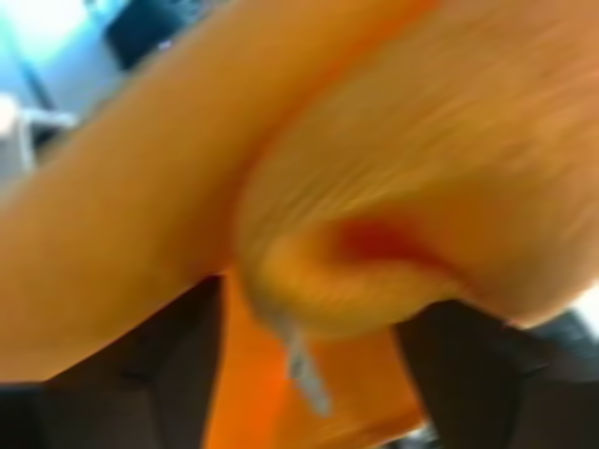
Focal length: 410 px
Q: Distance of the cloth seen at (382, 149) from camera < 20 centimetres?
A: yes
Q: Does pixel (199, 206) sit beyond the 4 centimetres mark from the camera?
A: yes
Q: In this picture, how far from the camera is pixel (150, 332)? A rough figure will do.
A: approximately 7 centimetres
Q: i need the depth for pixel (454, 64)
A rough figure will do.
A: approximately 8 centimetres
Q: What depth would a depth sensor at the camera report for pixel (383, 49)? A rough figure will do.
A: approximately 8 centimetres
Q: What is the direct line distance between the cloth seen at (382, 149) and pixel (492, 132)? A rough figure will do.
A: approximately 2 centimetres
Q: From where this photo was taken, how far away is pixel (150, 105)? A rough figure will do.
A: approximately 9 centimetres
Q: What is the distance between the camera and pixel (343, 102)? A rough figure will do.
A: approximately 8 centimetres
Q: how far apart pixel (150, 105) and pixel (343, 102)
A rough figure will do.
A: approximately 4 centimetres
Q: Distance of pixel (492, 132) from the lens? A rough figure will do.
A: approximately 8 centimetres
